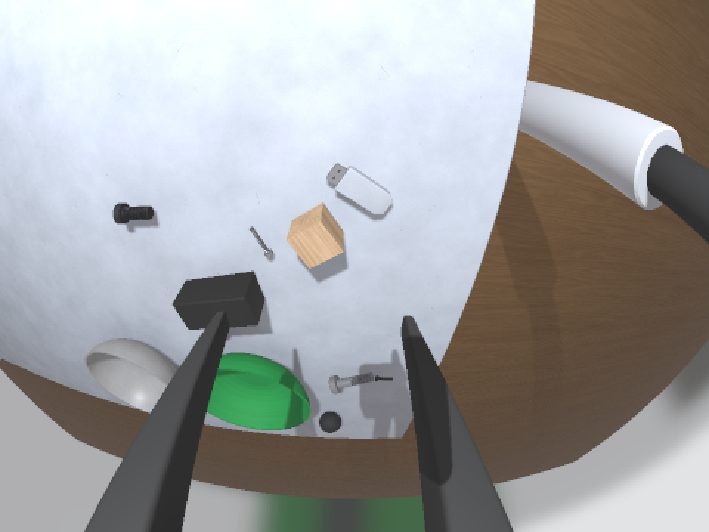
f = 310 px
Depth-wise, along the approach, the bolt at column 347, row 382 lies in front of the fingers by 4.1in.
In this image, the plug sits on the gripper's right.
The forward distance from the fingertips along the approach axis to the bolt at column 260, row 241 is 4.4in.
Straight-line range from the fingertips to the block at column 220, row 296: 5.5in.
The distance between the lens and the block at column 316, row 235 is 8.5in.
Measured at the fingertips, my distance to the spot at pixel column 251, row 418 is 12.6in.
